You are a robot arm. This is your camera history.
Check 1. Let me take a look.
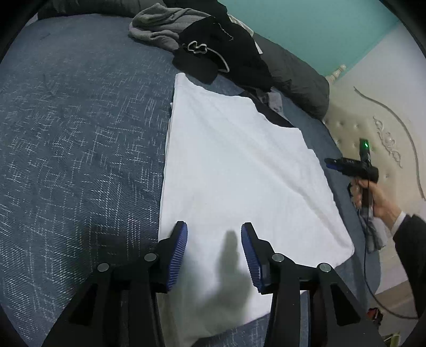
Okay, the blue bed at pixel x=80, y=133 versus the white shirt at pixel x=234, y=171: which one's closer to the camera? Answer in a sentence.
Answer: Pretty sure it's the blue bed.
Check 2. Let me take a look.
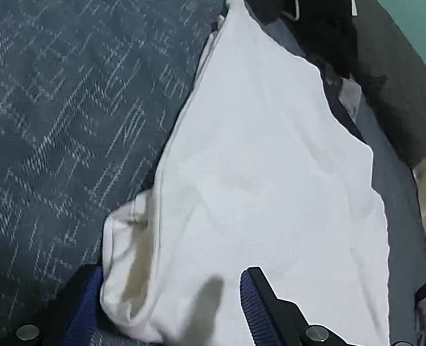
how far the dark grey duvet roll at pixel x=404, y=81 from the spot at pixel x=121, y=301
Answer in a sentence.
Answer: That's roughly 1070 mm.
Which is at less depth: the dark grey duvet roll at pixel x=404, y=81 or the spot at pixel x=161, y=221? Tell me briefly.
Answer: Looks like the spot at pixel x=161, y=221.
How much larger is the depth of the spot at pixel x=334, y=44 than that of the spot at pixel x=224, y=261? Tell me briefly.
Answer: Around 352 mm deeper.
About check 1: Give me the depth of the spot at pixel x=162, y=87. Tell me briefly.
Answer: 210 mm or so.
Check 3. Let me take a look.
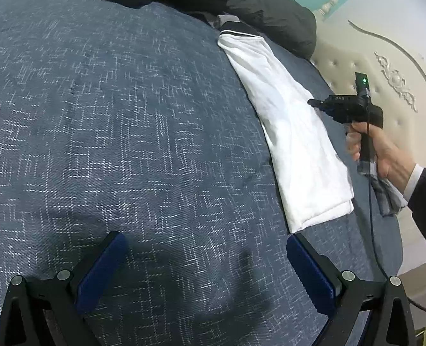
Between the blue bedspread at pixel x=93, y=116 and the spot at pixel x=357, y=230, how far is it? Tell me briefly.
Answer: Somewhere around 458 mm.
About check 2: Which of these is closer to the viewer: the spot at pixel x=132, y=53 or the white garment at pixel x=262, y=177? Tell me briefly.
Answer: Going with the spot at pixel x=132, y=53.
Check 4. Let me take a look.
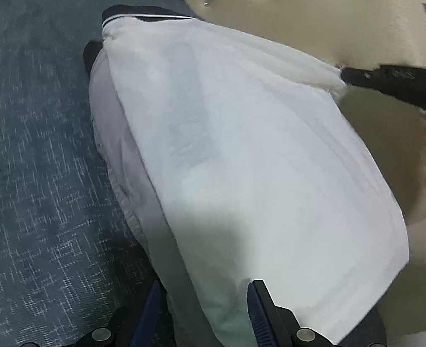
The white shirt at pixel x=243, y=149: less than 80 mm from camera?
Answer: No.
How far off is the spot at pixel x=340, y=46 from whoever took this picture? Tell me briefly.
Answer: 320 mm.
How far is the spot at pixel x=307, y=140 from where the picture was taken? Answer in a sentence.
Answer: It's about 193 mm away.
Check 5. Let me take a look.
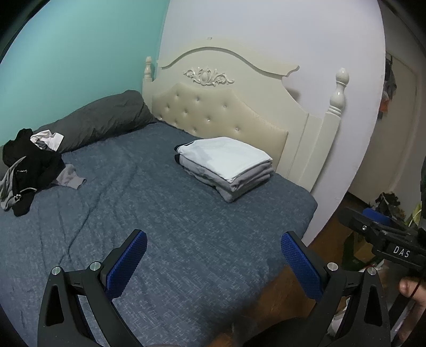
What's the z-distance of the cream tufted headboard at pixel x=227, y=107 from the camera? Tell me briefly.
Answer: 802 mm.
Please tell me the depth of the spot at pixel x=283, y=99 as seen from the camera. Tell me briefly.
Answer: Somewhere near 615 mm.
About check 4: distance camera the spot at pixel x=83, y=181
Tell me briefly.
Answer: 211 mm, roughly.
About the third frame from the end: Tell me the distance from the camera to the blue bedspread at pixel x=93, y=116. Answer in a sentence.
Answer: It's roughly 121 mm from the lens.
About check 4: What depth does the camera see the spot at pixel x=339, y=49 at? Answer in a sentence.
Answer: The spot at pixel x=339, y=49 sits about 323 mm away.
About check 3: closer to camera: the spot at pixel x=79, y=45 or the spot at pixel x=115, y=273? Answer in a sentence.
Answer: The spot at pixel x=115, y=273 is closest.
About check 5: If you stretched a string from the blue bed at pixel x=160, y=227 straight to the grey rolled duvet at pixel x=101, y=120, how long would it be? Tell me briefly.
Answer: About 870 mm apart.
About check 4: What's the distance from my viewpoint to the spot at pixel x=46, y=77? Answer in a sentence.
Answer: I'd say 249 mm.
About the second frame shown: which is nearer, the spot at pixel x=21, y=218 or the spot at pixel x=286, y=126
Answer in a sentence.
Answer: The nearer one is the spot at pixel x=21, y=218.
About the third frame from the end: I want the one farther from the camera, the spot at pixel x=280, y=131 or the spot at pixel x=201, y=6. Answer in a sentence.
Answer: I think the spot at pixel x=201, y=6.
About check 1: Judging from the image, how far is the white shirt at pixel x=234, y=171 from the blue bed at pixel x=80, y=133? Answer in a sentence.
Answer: I get 168 mm.
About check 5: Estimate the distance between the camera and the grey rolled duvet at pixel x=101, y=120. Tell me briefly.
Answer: Looks like 838 mm.
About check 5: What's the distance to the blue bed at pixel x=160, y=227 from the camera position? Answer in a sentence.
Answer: The blue bed at pixel x=160, y=227 sits about 475 mm away.
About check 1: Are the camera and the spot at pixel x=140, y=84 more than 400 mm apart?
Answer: No.
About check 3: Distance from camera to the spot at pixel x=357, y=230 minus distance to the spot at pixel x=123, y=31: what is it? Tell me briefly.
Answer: 127 mm.
